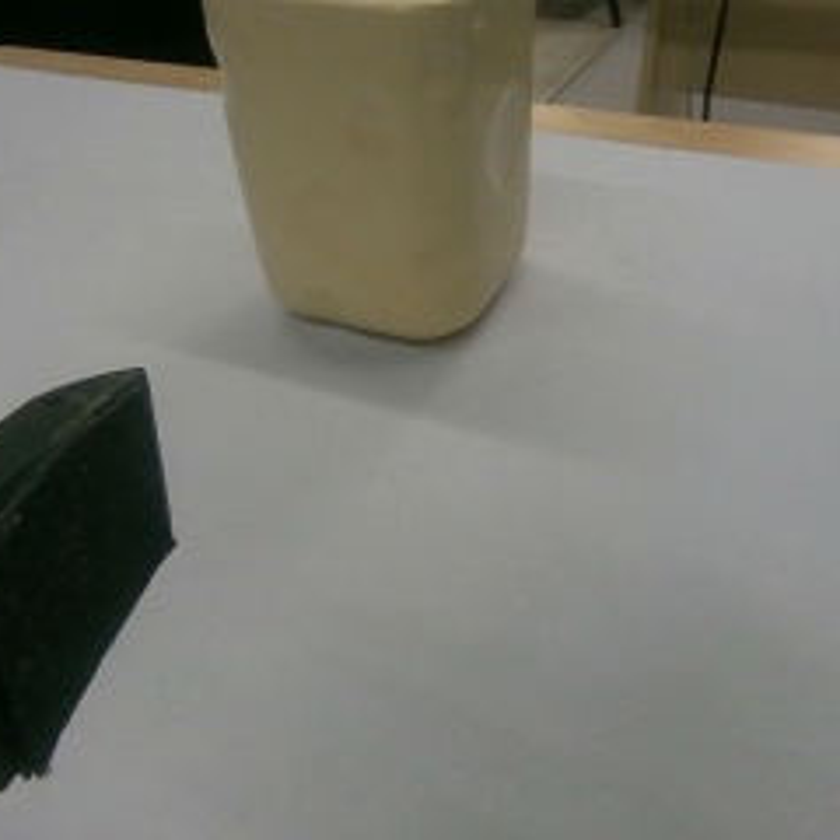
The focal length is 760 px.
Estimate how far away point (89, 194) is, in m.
0.374
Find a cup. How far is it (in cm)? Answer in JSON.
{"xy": [379, 159], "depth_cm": 22.1}
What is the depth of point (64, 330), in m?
0.286
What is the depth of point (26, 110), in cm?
46.6
